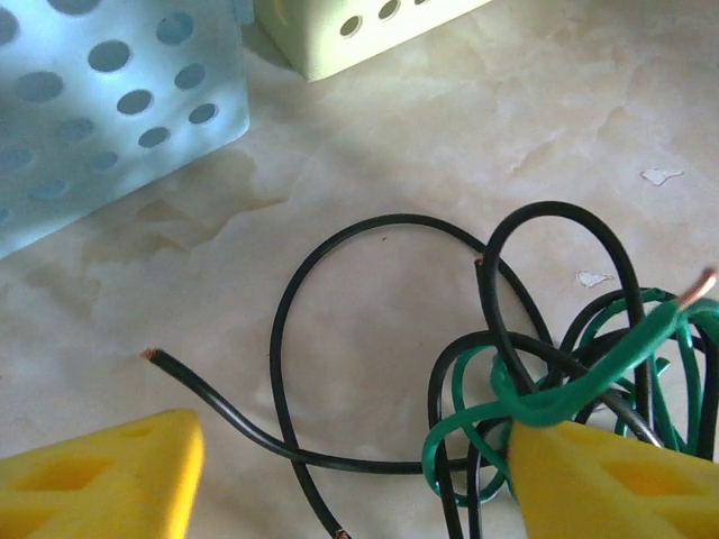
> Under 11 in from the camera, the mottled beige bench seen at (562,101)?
yes
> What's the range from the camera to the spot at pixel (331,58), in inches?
5.8
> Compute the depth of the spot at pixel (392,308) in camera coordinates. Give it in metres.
0.137
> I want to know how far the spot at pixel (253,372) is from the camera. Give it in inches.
5.0
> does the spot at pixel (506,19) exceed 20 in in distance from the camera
no
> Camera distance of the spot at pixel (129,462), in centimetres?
6.9
